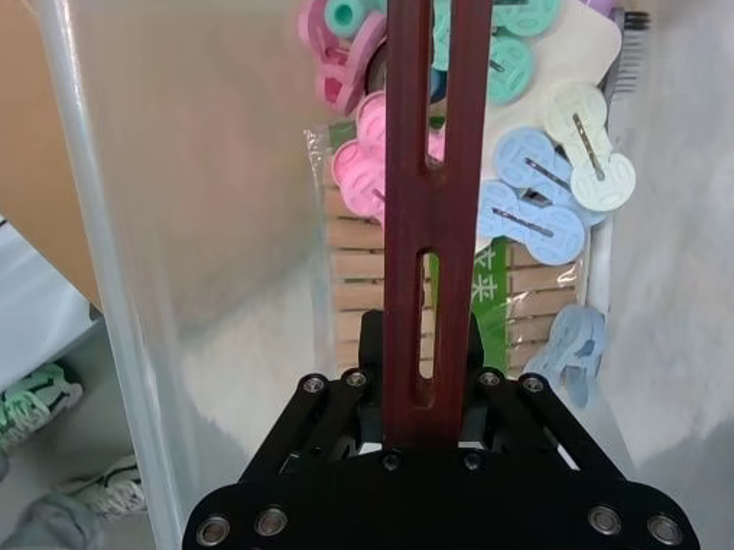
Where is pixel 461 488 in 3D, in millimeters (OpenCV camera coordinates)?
(20, 44, 117)

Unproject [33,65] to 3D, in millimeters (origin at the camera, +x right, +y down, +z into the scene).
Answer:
(-232, -146, 394)

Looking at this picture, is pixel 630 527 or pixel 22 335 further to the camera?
pixel 22 335

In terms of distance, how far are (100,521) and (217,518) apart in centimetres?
119.1

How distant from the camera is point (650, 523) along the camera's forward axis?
0.108 meters

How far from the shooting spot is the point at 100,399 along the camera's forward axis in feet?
3.665

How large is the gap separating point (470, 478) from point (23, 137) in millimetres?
428

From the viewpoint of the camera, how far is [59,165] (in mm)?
424

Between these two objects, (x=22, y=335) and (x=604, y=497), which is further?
(x=22, y=335)

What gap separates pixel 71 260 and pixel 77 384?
733 mm

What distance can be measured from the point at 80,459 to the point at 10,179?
93.1cm

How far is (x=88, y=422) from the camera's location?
44.83 inches

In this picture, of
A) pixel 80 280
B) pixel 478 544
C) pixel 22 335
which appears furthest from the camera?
pixel 22 335

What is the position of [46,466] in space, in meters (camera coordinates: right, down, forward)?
(-0.664, 0.399, 1.185)

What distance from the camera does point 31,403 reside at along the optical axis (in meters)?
1.054

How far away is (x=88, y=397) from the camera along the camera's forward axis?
1116 millimetres

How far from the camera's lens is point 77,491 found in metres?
1.136

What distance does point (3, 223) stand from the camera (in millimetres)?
590

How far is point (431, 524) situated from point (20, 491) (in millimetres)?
1386

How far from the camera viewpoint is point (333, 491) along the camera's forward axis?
11.7cm

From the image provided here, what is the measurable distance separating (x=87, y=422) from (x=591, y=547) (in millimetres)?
1220

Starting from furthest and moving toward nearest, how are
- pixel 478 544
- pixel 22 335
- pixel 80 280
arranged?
1. pixel 22 335
2. pixel 80 280
3. pixel 478 544
